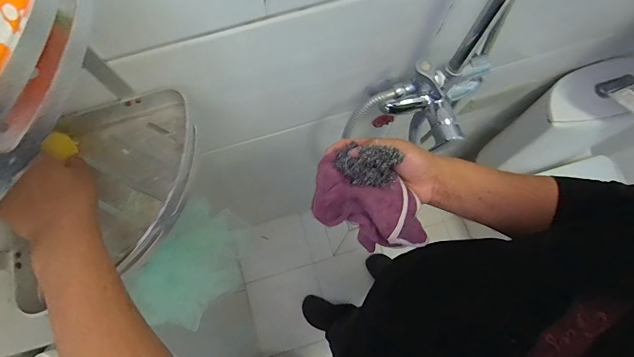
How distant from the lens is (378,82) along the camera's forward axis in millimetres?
588

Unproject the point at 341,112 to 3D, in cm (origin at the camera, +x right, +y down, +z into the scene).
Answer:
(4.7, -12.6, 66.4)

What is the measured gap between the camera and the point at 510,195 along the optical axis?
0.413 m

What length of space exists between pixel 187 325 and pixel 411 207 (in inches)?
18.01

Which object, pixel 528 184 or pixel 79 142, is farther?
pixel 79 142

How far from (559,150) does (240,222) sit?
1208 mm

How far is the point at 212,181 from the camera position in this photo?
1416 millimetres

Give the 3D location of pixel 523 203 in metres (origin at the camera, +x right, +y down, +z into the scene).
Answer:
(0.244, 0.029, 0.411)

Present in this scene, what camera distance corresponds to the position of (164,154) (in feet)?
1.494

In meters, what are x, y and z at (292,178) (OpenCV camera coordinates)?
(-0.106, 0.001, 1.478)

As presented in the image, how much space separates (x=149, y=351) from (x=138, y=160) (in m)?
0.249

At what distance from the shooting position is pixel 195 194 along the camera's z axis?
620mm

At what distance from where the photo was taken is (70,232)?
1.063 ft

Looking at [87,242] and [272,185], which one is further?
[272,185]

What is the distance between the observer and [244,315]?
54.69 inches

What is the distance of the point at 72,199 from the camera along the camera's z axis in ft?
1.130

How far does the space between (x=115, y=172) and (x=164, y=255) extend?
0.490 ft

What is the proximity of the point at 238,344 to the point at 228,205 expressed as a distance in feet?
1.750

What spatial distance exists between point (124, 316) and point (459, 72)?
508 mm

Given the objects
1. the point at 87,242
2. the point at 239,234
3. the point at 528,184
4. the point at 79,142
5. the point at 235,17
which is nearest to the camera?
the point at 87,242

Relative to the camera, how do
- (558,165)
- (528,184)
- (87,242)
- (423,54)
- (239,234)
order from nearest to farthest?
(87,242)
(528,184)
(423,54)
(558,165)
(239,234)

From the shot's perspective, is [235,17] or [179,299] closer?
[235,17]

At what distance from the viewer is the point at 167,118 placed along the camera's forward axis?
18.65 inches
